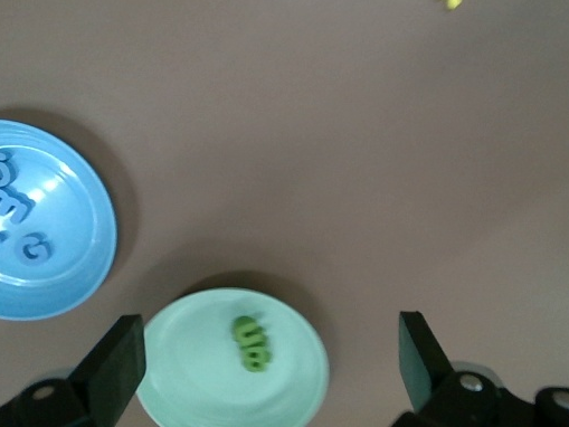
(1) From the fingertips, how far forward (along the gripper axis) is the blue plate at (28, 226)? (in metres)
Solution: That'd be 0.244 m.
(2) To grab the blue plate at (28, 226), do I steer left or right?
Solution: Should be left.
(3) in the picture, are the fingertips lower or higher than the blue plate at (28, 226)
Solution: The fingertips are lower in the picture.
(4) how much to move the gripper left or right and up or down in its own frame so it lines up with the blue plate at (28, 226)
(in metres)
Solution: Go 0.245 m to the left and 0.031 m down.
